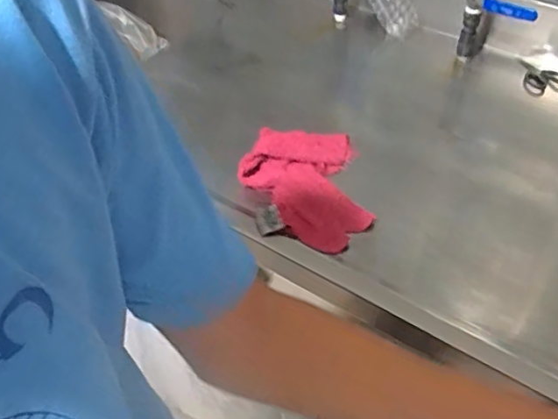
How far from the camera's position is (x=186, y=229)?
32.6cm

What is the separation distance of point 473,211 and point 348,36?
47.8 centimetres

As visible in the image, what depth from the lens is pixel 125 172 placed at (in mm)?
288

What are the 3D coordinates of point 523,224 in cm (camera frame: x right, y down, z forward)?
(31.0, 1.9, 70.0)

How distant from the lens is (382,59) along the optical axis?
995 mm

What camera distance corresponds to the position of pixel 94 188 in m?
0.272

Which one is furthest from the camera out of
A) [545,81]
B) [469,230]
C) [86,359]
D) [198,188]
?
[545,81]

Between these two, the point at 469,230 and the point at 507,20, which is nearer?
the point at 469,230

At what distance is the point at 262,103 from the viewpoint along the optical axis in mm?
872

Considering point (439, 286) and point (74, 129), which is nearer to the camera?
point (74, 129)

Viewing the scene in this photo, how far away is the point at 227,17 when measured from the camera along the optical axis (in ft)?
3.477

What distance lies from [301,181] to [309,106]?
18.2cm

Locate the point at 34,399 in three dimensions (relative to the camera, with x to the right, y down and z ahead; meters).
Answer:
(-0.107, 0.083, 0.257)

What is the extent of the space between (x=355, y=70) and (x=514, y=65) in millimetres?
270

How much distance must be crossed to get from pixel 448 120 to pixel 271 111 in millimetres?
272

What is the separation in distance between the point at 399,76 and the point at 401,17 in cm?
10.7

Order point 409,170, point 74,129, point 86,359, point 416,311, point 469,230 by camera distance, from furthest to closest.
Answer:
point 409,170 > point 469,230 > point 416,311 > point 86,359 > point 74,129

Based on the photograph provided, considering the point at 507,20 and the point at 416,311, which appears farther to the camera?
the point at 507,20

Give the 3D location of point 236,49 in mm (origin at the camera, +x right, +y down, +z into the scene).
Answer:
(-76, -284, 994)

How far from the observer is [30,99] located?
0.769 feet

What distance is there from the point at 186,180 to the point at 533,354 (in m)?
0.429

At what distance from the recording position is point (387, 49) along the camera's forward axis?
100.3 centimetres

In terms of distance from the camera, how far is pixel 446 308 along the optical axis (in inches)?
24.05
